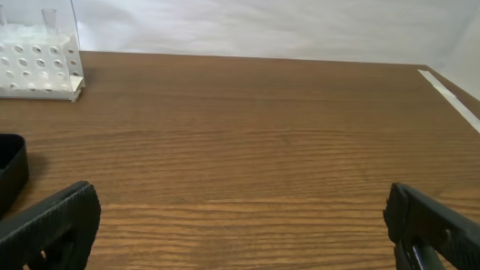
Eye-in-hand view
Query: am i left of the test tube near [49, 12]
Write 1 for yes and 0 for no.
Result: 0
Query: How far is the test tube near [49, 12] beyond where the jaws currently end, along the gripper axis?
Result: about 32.8 centimeters
